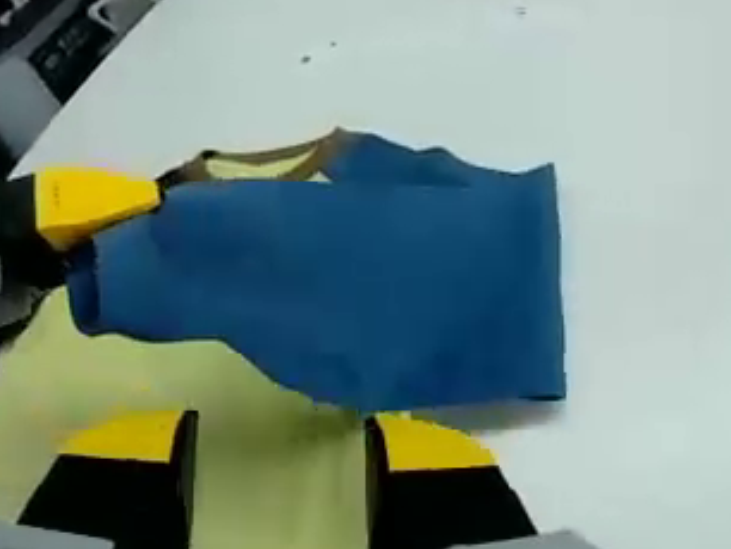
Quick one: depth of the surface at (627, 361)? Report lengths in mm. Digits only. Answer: 217
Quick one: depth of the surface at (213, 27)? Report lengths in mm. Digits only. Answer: 663
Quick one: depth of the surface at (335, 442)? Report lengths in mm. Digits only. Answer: 237
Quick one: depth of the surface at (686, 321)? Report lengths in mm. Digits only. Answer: 216
